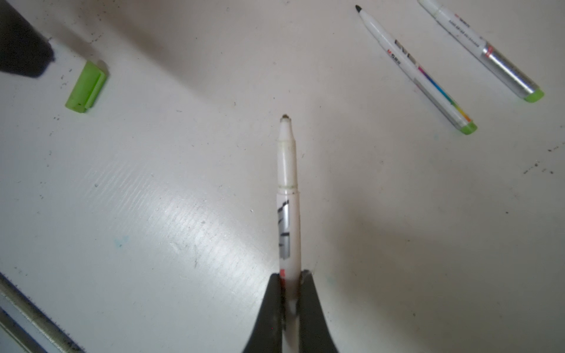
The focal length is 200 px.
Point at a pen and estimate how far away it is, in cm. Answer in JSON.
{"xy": [405, 60], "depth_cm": 16.4}
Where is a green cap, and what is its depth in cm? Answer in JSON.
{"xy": [87, 87], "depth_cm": 16.9}
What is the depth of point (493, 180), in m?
0.159
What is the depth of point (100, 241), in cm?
16.5
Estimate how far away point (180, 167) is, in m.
0.167
